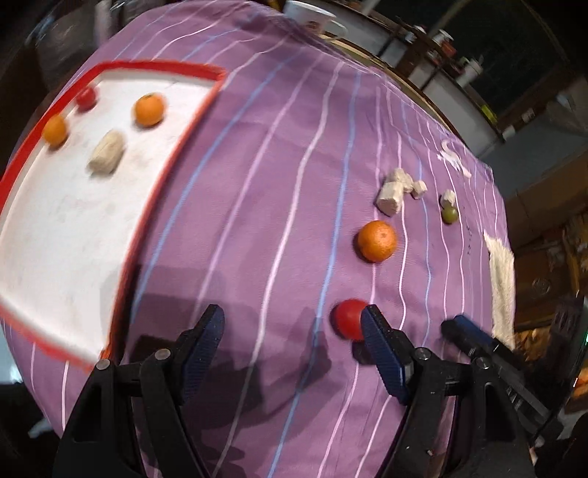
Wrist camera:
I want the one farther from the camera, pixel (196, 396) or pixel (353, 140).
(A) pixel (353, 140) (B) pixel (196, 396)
A
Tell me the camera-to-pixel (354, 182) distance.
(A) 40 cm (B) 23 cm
B
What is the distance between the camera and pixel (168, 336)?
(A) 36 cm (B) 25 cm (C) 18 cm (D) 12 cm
D
